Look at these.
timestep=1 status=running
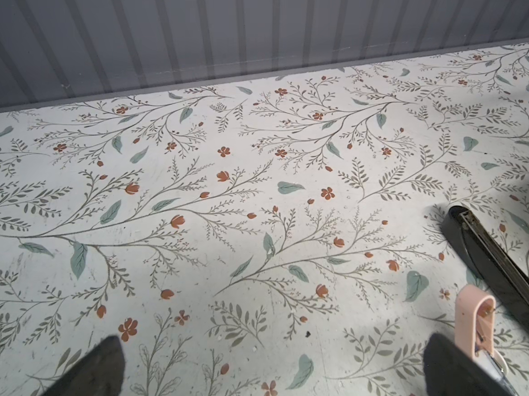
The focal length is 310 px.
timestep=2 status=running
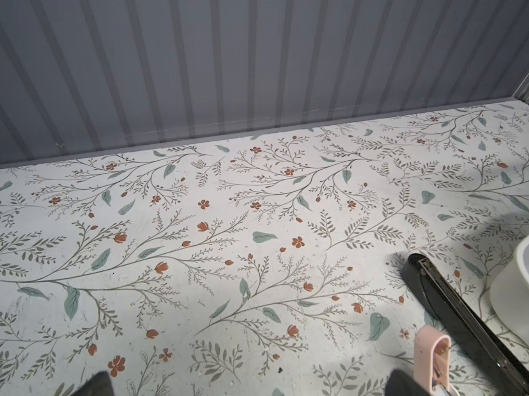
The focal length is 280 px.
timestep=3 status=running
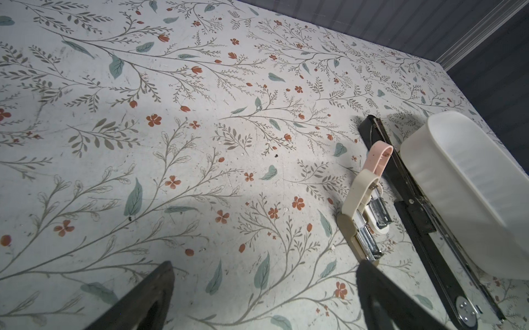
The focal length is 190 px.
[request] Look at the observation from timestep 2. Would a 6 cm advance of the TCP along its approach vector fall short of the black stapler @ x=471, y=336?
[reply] Yes.
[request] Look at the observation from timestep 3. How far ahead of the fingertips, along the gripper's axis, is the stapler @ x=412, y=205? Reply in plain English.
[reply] Along where the gripper points, the separation between its tips and the stapler @ x=412, y=205 is 14.7 cm.
